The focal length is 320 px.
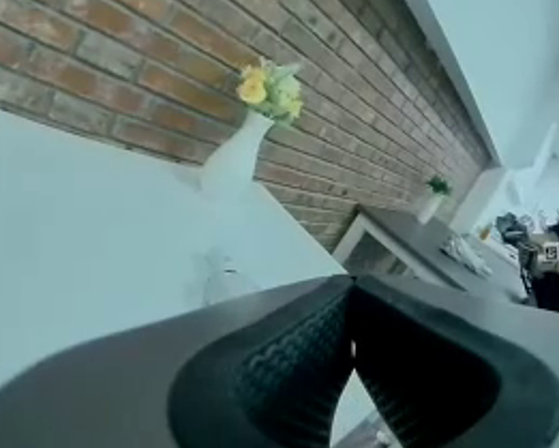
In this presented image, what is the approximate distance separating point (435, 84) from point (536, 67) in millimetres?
1208

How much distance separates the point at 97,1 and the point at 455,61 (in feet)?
3.47

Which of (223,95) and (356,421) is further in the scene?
(223,95)

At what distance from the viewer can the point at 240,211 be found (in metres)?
0.70

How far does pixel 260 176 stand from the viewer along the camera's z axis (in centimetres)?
89.6

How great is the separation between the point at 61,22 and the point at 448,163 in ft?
6.42

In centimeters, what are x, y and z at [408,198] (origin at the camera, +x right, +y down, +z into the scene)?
(68.6, -11.6, 166.1)

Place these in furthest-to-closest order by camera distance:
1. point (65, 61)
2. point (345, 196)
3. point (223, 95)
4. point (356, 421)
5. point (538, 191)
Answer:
point (538, 191), point (345, 196), point (223, 95), point (65, 61), point (356, 421)

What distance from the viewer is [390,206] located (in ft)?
5.21

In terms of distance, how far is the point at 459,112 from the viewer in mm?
1453

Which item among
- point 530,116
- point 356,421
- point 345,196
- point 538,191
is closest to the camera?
point 356,421

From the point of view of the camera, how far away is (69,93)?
0.49 metres

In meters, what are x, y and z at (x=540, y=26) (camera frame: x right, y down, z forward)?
(1.476, -1.040, 1.206)

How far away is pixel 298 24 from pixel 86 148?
51.0cm

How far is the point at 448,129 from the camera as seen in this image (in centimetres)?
149.1

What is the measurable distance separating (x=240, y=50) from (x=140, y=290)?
0.49m

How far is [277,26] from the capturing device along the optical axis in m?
0.61

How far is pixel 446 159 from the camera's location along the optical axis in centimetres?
171.7

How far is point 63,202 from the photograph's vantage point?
418 mm

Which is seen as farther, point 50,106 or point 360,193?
point 360,193

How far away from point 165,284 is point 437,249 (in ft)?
4.01

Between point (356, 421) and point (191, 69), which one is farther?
point (191, 69)

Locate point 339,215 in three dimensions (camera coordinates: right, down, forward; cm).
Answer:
(23.7, -2.9, 129.9)
